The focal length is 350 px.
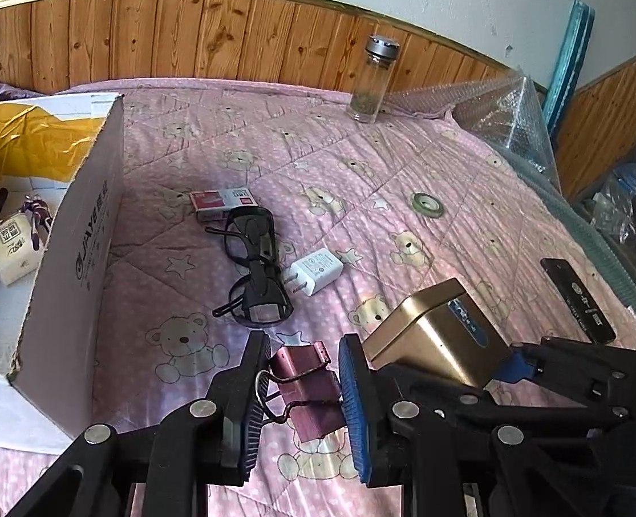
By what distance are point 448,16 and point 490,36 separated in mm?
157

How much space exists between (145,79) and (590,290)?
0.93m

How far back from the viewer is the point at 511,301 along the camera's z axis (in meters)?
0.40

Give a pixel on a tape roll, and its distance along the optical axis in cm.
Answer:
(428, 206), 50.6 cm

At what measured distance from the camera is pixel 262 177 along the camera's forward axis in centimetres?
44.5

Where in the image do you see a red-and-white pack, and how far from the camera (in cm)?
[224,200], 36.7 cm

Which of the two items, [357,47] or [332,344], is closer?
[332,344]

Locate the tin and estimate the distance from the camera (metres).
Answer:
[435,339], 0.132 metres

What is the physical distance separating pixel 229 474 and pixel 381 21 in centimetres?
82.6

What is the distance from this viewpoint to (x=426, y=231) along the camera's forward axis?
0.44 m

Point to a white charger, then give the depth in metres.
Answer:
[315, 271], 0.322 metres

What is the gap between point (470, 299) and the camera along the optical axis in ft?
0.51

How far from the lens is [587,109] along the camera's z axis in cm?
99.9

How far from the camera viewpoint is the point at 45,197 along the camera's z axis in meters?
0.32

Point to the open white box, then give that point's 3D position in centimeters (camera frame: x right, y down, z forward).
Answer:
(76,276), at (-15.3, 1.2, 18.4)

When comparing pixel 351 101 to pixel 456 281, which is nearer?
pixel 456 281

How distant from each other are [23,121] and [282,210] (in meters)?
0.33

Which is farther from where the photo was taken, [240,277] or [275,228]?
[275,228]

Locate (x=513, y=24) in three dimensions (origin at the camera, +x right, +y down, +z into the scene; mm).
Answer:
(551, -639, 698)

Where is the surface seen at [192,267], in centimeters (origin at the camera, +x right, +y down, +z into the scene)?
(-11.6, 0.9, 31.0)

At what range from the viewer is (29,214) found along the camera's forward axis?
262 mm

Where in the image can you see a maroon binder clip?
[310, 393]

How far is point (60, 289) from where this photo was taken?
156 mm
